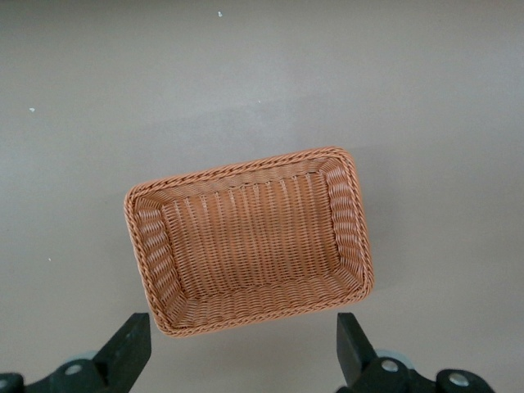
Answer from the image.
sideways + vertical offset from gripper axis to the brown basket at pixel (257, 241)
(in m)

0.001 to the left, 0.032 down

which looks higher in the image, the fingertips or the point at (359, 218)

the point at (359, 218)

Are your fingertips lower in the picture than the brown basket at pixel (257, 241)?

yes

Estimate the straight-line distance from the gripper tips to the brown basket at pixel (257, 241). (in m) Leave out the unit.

0.334

